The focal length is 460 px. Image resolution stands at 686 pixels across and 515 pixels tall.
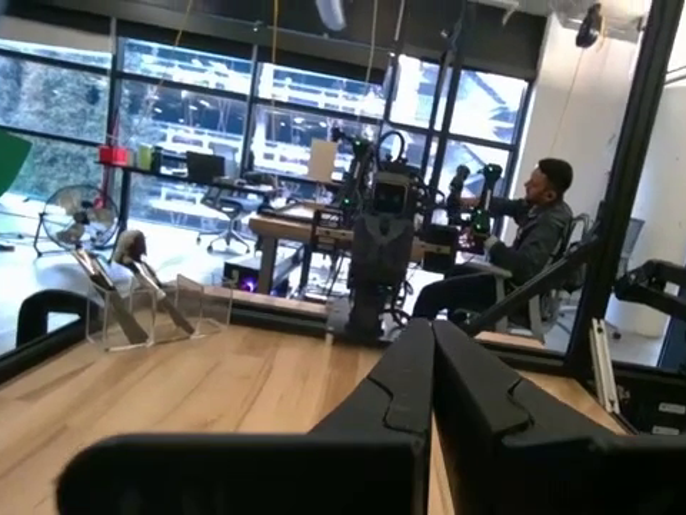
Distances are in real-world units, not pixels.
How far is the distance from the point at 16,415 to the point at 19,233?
414.9cm

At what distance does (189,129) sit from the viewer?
4316 millimetres

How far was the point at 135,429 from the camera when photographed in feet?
1.500

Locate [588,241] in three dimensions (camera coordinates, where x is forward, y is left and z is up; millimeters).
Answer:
(700, -390, 26)

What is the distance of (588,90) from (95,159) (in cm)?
444.8

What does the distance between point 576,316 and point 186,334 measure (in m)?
0.614

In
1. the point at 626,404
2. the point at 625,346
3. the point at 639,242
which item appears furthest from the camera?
the point at 639,242

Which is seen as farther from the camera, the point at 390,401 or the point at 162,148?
the point at 162,148

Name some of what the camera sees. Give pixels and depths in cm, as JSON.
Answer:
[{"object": "person", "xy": [530, 235], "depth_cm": 224.6}]

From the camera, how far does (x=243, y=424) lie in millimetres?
490

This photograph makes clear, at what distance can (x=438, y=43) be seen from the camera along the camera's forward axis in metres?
4.025

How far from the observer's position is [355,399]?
6.8cm

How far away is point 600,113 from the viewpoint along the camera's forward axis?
3944mm

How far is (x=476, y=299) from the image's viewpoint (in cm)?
224.8

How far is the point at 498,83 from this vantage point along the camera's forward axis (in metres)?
4.096

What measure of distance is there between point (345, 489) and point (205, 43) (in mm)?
4746

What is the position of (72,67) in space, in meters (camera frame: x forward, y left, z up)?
(4.331, 2.372, 1.671)

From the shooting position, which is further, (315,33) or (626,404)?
(315,33)
